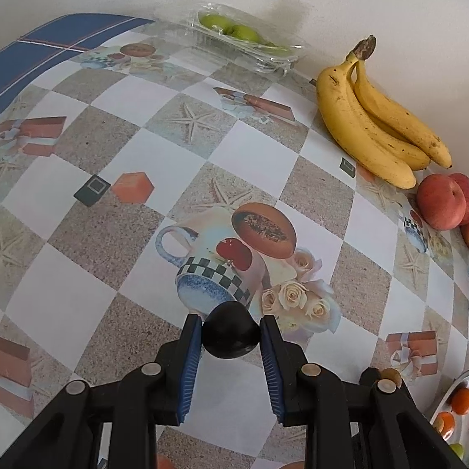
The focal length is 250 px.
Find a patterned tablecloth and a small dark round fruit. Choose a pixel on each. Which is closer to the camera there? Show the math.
Patterned tablecloth: pixel (124, 137), depth ≈ 18.5 cm
Small dark round fruit: pixel (228, 330), depth ≈ 11.3 cm
Comparison: 11.3 < 18.5
Closer to the camera: small dark round fruit
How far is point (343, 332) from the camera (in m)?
0.176
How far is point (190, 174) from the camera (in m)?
0.189
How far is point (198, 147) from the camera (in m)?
0.198
